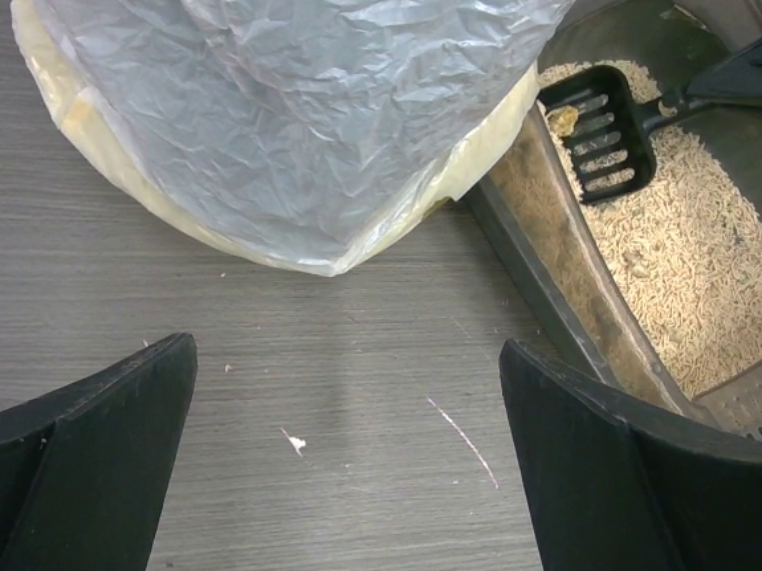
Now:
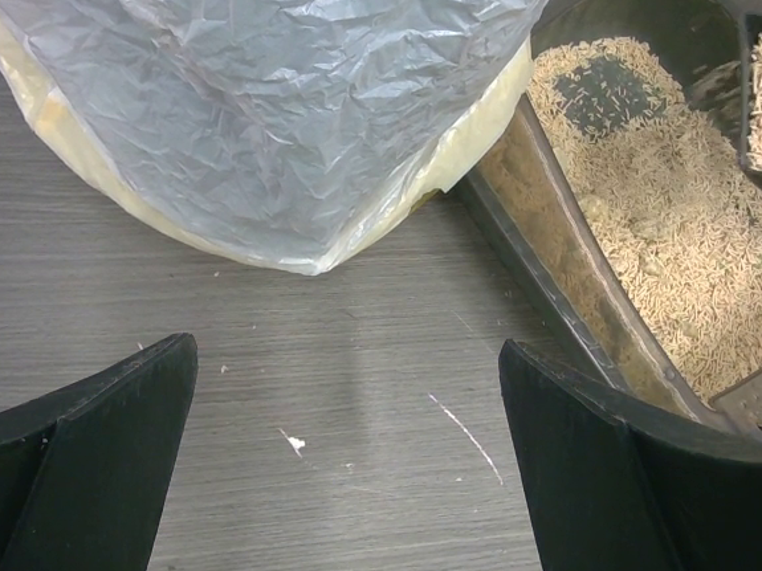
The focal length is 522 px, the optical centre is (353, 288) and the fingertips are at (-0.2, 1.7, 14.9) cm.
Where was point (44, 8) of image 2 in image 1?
[95, 9]
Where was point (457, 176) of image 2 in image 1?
[468, 185]
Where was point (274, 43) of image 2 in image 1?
[330, 44]
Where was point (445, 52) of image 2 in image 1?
[478, 61]
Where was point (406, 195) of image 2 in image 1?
[419, 201]
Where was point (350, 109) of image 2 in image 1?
[389, 110]
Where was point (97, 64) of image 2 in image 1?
[140, 63]
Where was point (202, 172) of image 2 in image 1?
[234, 170]
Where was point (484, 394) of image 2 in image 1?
[481, 399]
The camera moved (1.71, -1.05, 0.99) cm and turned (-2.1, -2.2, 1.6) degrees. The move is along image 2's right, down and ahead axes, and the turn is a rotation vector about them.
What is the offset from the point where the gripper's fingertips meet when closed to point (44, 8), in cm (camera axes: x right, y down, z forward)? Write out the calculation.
In image 1: (95, 9)
Lens distortion: small
Corrected for the turn = (95, 9) rotated by (2.1, 2.2, -1.6) degrees = (107, -4)
Shift in x = 107 - 44 = 63 px
Pixels from centre = 107 - 353 = -246 px
Depth = (focal length · move right - pixels from centre · move ahead) / shift = (522 · 1.71 - (-246) · 0.99) / 63 = (892.62 - (-243.54)) / 63 = 1136.16 / 63 = 18.0 cm
Right of the camera ≈ -10.8 cm
Down from the camera ≈ -9.8 cm
Offset = (right, down, depth) - fingertips = (-10.8, -9.8, 18.0) - (-0.2, 1.7, 14.9) = (-10.6, -11.5, 3.1) cm
Would the fingertips close on that exact spot? no
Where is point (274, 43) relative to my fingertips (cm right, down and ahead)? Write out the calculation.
In image 1: (330, 44)
Lens distortion: small
Corrected for the turn = (330, 44) rotated by (2.1, 2.2, -1.6) degrees = (343, 21)
Shift in x = 343 - 274 = 69 px
Pixels from centre = 343 - 353 = -10 px
Depth = (focal length · move right - pixels from centre · move ahead) / shift = (522 · 1.71 - (-10) · 0.99) / 69 = (892.62 - (-9.9)) / 69 = 902.52 / 69 = 13.1 cm
Right of the camera = (x - centre x) · depth / focal length = (274 - 353) · 13.1 / 522 = -2.0 cm
Down from the camera = (y - centre y) · depth / focal length = (43 - 288) · 13.1 / 522 = -6.1 cm
Offset = (right, down, depth) - fingertips = (-2.0, -6.1, 13.1) - (-0.2, 1.7, 14.9) = (-1.8, -7.8, -1.8) cm
Would the fingertips close on that exact spot? no
